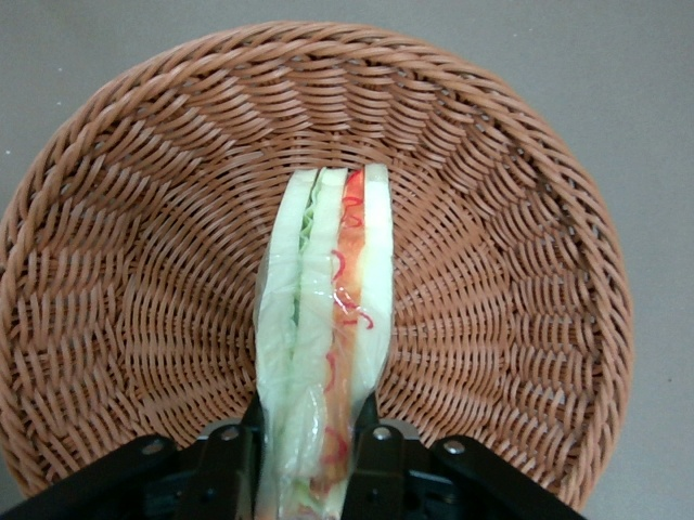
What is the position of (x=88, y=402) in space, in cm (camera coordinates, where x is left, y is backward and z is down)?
(13.4, -21.4, 7.0)

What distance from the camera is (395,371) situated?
0.23m

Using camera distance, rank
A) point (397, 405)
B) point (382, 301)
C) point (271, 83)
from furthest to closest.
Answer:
1. point (397, 405)
2. point (271, 83)
3. point (382, 301)

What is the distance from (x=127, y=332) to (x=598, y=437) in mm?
241

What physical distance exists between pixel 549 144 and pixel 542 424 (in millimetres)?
138

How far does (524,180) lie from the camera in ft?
0.63

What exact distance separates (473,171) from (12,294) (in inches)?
8.60

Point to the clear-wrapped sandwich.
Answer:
(326, 324)

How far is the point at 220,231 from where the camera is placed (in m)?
0.22

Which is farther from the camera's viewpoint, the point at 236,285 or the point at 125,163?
the point at 236,285

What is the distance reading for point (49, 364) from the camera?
0.654 ft

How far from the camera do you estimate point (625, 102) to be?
0.24 m

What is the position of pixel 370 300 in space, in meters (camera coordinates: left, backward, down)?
(-0.007, -0.151, 0.013)

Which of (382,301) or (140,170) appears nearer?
(382,301)

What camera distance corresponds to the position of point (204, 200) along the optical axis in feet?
0.72

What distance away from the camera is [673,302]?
0.25 meters

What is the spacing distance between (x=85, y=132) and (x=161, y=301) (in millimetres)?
92

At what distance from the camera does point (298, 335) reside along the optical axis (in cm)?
14.2
